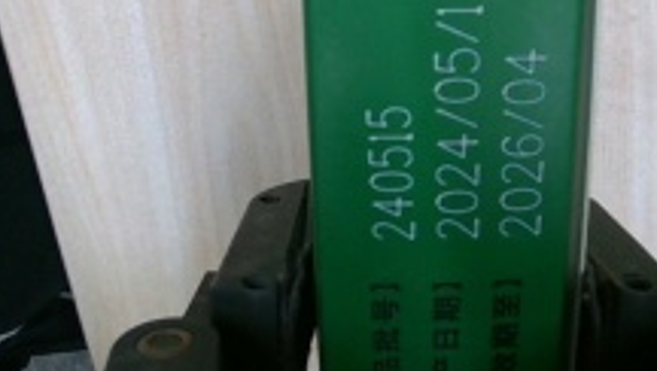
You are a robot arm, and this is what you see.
Tell me how far it is between the spot at pixel <351, 305> and the spot at pixel <427, 101>. In inches, please. No need to be exact. Tell me briefly.
Looks like 1 in.

The spot at pixel <330, 217> is how far from the camera in inches? No need to be exact. Tell me briefly.
The spot at pixel <330, 217> sits about 3 in away.

Estimate depth: the spot at pixel <469, 107>. In inches, please. No need to be exact. Tell me briefly.
The depth is 3 in.

How far does the camera sit from the spot at pixel <637, 336> in inches? No need to be exact. Tell me briefly.
Around 3 in.

Range to the spot at pixel <351, 305> in inches? No need to be exact. Tell me briefly.
I'd estimate 3 in.

How far is the spot at pixel <542, 193> from where the picture was taken in inches? No need to be exact. Tell me briefly.
Somewhere near 3 in.

